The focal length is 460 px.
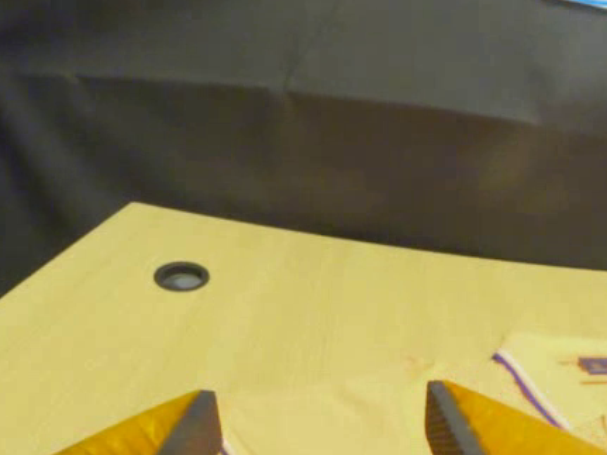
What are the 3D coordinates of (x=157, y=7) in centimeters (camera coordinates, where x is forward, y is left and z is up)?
(52.1, 20.4, 33.3)

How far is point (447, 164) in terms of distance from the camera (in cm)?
51.1

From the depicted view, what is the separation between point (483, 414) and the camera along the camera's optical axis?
0.386 feet

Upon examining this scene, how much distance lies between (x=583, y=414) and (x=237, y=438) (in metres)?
0.249

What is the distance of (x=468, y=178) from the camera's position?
20.13 inches

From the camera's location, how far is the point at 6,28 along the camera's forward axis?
56.3 cm

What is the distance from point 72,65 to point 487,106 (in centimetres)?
58.7

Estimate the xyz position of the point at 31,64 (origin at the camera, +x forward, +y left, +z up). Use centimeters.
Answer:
(58.2, 44.1, 28.4)

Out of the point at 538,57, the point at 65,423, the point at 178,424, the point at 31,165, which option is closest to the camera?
the point at 178,424

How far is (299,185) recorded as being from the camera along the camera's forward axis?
570 millimetres

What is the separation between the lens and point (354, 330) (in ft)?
1.222

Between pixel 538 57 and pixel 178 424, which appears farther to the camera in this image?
pixel 538 57

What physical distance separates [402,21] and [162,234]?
1.324 ft

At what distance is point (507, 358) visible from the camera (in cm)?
32.8

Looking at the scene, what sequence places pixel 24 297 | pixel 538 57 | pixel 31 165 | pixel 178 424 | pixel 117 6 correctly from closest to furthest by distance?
pixel 178 424 < pixel 24 297 < pixel 538 57 < pixel 117 6 < pixel 31 165

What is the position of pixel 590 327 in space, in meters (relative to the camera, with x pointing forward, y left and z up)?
(0.377, -0.286, -0.122)

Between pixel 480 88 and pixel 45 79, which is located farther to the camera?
pixel 45 79

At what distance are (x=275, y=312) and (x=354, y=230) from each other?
0.722 ft

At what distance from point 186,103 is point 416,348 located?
443 mm

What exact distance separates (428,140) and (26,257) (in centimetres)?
73.2

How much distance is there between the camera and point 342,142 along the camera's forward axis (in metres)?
0.533

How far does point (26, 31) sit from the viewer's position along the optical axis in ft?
1.841
